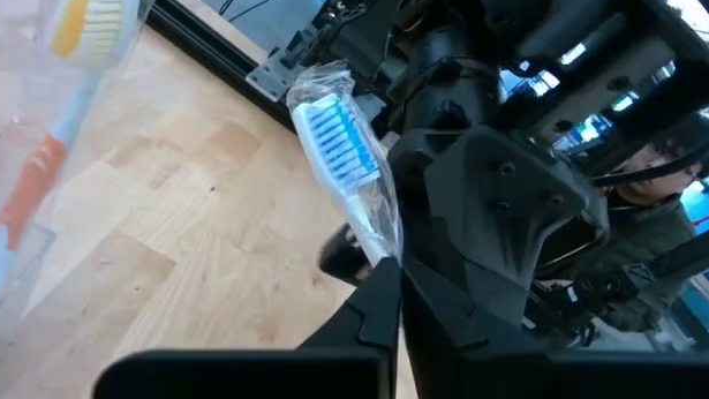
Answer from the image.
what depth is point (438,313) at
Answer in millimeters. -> 71
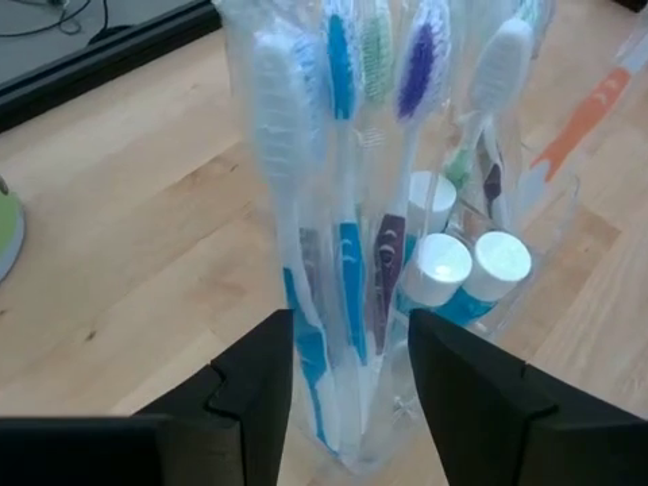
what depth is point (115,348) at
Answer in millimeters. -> 227
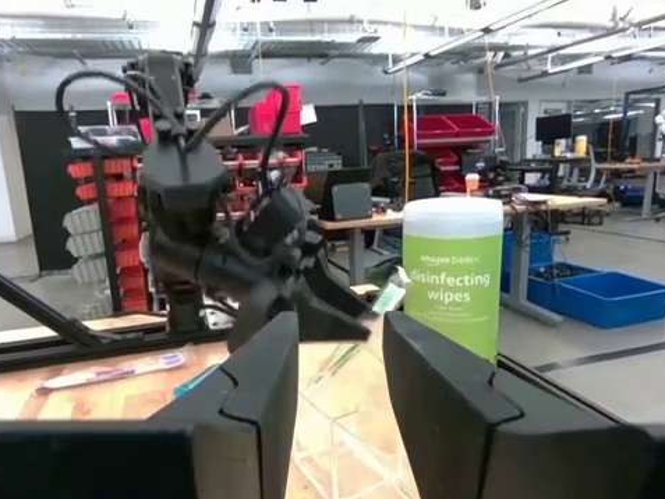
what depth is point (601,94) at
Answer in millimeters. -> 5751
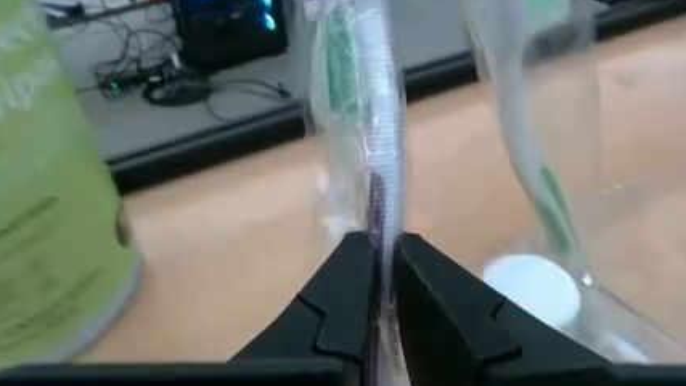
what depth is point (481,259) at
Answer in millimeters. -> 258
